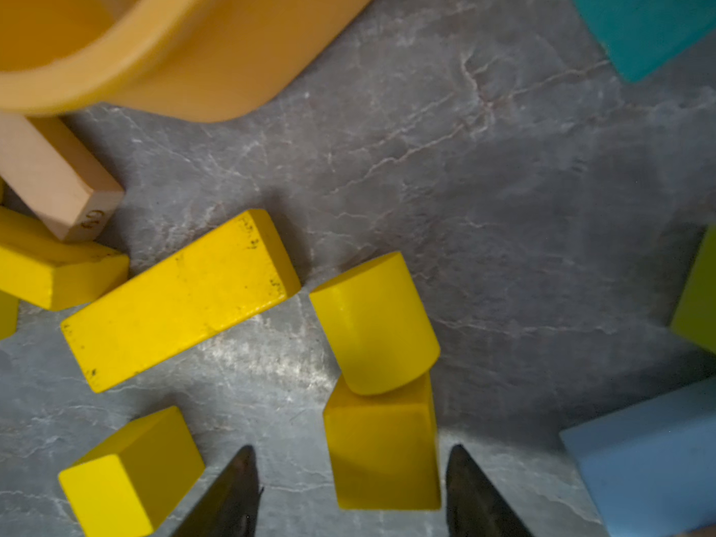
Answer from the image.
1. If I'm looking through this camera, how far away is the yellow cylinder near column 373, row 322? Tell me briefly.
92 millimetres.
2. Is the spot at pixel column 337, row 492 farther from the camera than the spot at pixel column 176, row 200, or is it the other way around? Tell me briefly.
Probably the spot at pixel column 176, row 200.
3. Checking: how far is the spot at pixel column 518, row 243 from my camera right now? Tell me briefly.
About 109 millimetres from the camera.
